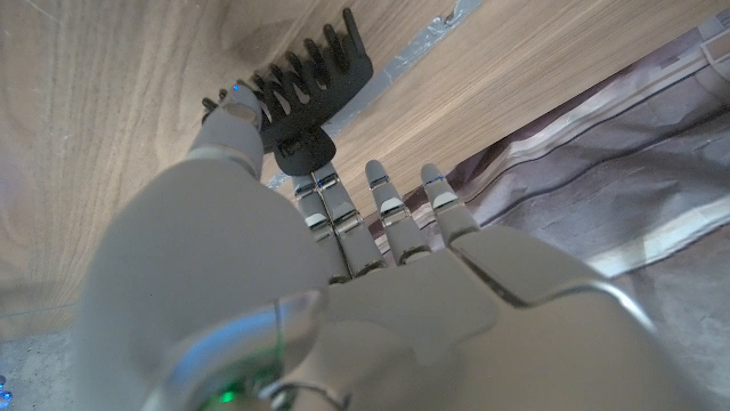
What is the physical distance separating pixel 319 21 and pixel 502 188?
33.4cm

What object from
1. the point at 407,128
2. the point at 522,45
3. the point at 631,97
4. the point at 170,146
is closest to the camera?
the point at 170,146

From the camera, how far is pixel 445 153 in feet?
1.189

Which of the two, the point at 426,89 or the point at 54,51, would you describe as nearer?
the point at 54,51

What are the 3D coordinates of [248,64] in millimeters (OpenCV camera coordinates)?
(-64, -77, 147)

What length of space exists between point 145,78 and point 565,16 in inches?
11.26

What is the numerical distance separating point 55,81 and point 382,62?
17.6 cm

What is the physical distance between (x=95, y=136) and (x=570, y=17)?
34.3cm

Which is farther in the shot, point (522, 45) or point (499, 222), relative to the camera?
point (499, 222)

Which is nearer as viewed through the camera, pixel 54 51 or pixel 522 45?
pixel 54 51

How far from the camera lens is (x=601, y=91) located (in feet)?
1.066

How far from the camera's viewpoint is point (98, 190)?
20.3 centimetres

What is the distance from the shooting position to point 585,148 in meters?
0.342

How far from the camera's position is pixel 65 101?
5.27 inches

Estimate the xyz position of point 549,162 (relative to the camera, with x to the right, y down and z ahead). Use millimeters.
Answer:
(274, -65, 369)

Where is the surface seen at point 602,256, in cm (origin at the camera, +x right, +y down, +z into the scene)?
(30.1, 5.1, 31.6)

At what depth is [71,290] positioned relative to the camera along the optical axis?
37.4 centimetres

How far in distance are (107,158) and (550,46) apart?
0.356 m

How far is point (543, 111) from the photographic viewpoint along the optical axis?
13.40 inches

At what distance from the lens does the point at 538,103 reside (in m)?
0.314

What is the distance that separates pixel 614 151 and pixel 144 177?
0.507 metres

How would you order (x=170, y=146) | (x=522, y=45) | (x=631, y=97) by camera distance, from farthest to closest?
(x=631, y=97) > (x=522, y=45) > (x=170, y=146)

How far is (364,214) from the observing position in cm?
49.6
